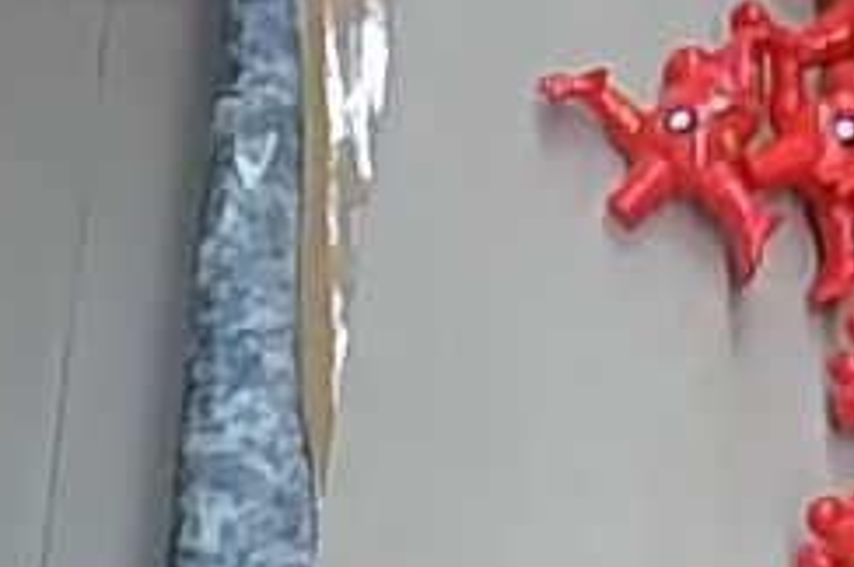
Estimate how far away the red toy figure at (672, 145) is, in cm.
33.3
